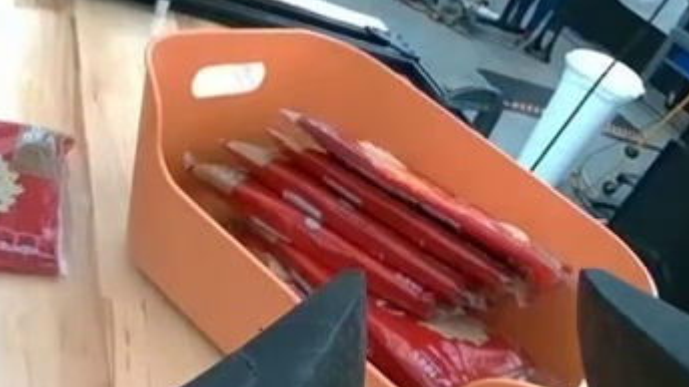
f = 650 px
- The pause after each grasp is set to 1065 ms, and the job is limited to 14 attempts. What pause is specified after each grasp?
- The specified pause after each grasp is 1065 ms.
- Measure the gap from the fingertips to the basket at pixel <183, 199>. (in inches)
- 8.7 inches
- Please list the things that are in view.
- In view are an orange container, red packets, a wooden surface, dark gripper fingers, a white cylindrical bin and some cables.
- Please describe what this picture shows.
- An orange container with a cut-out handle holds several red packets on a wooden surface, with dark gripper fingers in the foreground and a cluttered floor behind.
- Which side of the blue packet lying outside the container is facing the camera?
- The packet is red, not blue.
